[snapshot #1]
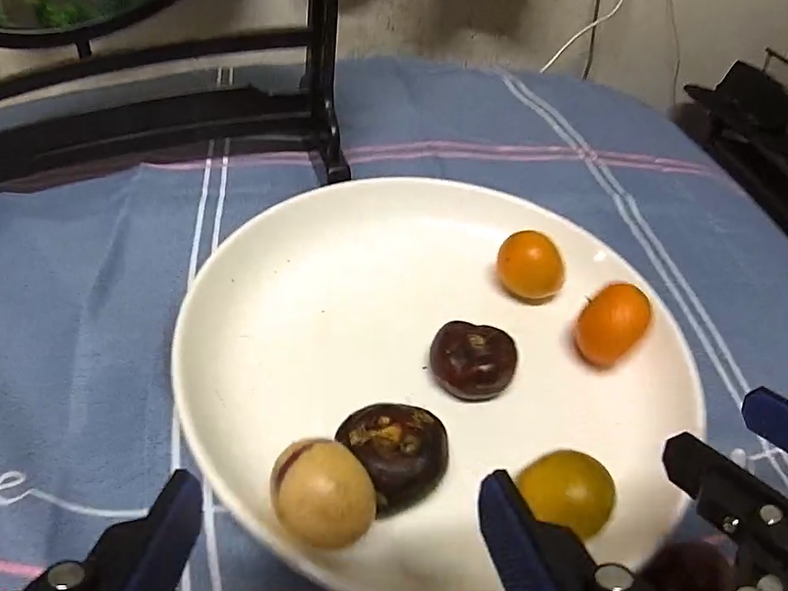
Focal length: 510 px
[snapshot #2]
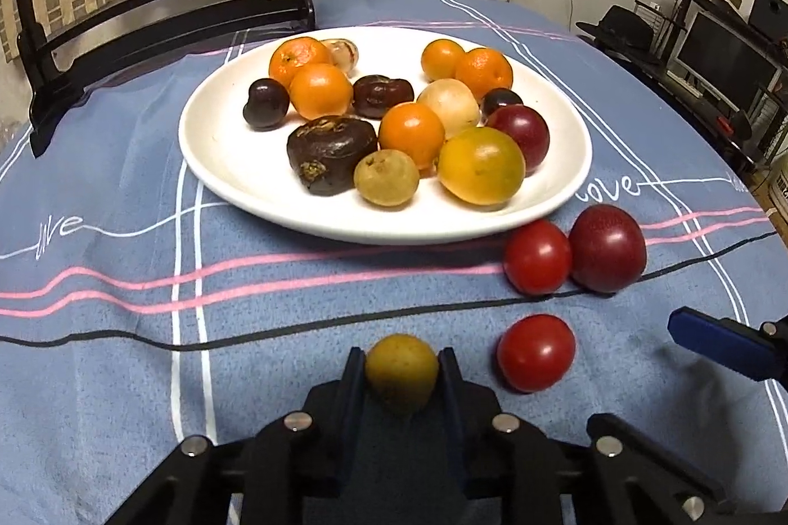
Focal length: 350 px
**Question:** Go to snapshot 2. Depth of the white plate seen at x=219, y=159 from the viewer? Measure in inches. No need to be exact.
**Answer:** approximately 6in

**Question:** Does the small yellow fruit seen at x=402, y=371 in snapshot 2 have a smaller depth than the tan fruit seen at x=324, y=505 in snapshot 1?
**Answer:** yes

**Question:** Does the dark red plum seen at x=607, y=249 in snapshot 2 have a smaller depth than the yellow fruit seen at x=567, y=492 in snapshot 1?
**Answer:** yes

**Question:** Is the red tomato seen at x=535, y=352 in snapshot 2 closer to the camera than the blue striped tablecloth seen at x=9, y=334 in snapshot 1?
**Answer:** yes

